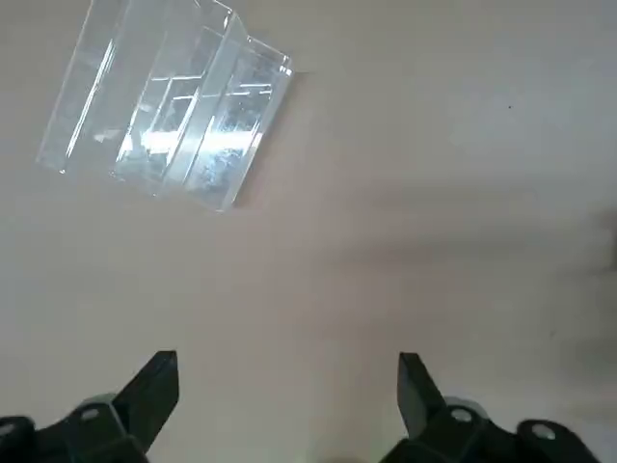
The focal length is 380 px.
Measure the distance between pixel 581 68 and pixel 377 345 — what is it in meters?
0.546

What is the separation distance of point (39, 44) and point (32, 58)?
0.076 ft

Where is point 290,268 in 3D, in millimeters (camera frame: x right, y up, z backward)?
(-33, -53, -630)

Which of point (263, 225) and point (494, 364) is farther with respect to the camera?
point (494, 364)

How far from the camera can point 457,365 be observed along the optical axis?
2.162 ft

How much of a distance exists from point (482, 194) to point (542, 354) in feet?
1.016

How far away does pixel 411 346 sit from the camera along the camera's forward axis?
2.144ft

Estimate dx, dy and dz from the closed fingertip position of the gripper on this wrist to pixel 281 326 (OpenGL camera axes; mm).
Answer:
(-42, -105, -493)

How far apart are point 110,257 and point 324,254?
14.23 inches

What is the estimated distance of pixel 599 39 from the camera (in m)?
0.560

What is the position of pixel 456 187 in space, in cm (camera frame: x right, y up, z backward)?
(23.6, 8.0, -60.3)

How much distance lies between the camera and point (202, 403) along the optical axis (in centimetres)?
67.8

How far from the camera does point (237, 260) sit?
2.062ft

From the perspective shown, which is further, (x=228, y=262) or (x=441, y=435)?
(x=228, y=262)

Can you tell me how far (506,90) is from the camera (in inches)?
22.63

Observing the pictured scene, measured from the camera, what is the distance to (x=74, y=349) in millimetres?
660

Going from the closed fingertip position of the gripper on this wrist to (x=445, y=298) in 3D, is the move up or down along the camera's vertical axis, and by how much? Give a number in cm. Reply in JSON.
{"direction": "down", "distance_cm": 5.5}

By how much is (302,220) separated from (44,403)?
58.3cm

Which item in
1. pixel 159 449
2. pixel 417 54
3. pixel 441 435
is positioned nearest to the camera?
pixel 441 435

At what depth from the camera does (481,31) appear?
0.560 meters

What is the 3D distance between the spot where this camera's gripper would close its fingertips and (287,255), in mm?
471

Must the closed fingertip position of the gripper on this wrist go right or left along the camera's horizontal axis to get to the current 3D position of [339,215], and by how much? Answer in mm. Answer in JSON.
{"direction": "right", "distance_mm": 57}

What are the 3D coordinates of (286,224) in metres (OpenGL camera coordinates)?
(-0.038, 0.021, -0.616)

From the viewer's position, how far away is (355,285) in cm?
63.4

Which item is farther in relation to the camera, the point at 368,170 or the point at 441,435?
the point at 368,170

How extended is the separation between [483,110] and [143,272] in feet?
2.014

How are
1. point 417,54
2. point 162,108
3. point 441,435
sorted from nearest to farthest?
point 441,435
point 162,108
point 417,54
